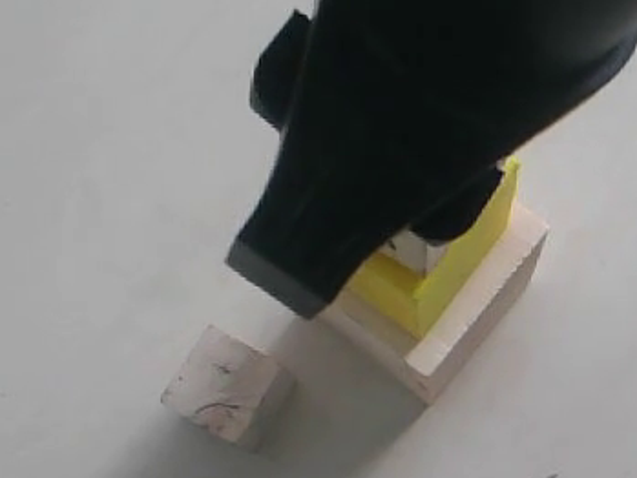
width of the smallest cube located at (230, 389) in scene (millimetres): 45
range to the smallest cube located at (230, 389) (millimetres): 385
